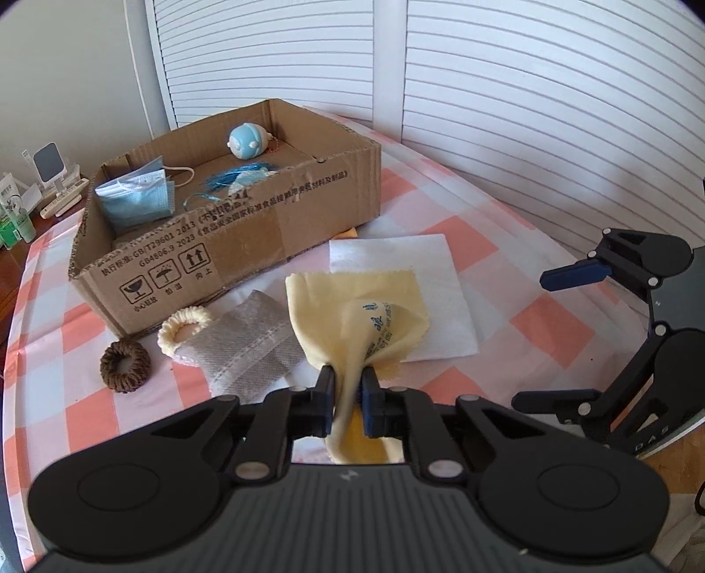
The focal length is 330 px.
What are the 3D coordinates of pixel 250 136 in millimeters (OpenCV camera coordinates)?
(-117, -191, 348)

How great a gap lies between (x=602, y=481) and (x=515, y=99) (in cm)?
43.6

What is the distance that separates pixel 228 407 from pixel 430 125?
46.6 cm

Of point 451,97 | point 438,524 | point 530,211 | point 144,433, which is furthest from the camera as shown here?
point 530,211

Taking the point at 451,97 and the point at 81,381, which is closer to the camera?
the point at 81,381

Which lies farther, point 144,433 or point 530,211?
point 530,211

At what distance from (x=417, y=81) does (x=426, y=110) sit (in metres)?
0.046

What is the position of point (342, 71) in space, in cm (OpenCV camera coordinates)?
(-1.1, -38.4, 46.7)

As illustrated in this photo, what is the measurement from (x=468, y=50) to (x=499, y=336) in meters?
0.360

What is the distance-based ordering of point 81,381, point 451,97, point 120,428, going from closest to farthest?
point 120,428
point 81,381
point 451,97

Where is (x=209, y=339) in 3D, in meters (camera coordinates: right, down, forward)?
(-0.087, 0.027, 0.192)

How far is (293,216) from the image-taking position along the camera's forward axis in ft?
0.788

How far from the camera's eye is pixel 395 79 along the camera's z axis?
1.303ft

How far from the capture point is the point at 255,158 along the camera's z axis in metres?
0.379

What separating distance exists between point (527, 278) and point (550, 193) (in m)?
0.230

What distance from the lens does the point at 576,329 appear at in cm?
20.8

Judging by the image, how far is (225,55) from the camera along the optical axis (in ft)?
1.821

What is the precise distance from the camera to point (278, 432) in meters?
0.074

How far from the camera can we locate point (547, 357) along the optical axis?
19.6 centimetres

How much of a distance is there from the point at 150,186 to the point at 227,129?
0.557 ft

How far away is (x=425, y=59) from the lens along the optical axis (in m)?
0.354

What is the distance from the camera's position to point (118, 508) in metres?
0.038

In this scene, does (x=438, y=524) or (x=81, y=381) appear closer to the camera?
(x=438, y=524)
